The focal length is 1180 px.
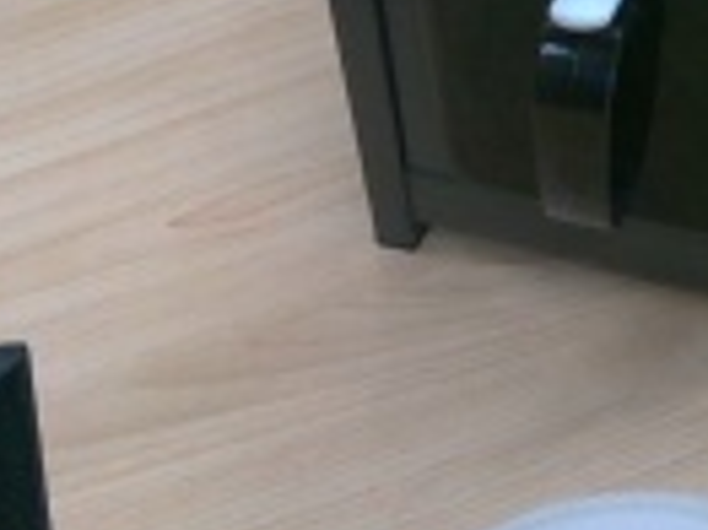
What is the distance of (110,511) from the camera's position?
0.971 ft

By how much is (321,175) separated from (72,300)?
8.3 centimetres

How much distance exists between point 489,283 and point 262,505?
89mm

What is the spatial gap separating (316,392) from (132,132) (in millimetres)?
134

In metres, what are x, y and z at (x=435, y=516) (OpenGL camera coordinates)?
(0.020, -0.060, -0.279)

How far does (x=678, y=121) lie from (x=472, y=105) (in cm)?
4.9

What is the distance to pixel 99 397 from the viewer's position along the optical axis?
32.3 centimetres

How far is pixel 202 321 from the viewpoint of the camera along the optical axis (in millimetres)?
335

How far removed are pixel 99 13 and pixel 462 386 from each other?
230 mm

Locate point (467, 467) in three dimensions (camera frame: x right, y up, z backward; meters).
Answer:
(0.029, -0.050, -0.287)

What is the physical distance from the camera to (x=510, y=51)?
0.858 feet

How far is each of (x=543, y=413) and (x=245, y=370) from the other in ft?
0.267

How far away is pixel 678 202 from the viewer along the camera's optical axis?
0.908 feet

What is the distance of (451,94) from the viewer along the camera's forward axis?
27.9 cm

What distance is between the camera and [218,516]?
0.289 meters

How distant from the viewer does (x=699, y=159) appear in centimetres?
26.5

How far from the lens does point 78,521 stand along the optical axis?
0.295 m

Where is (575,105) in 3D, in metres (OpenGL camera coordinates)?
(0.045, 0.032, -0.234)
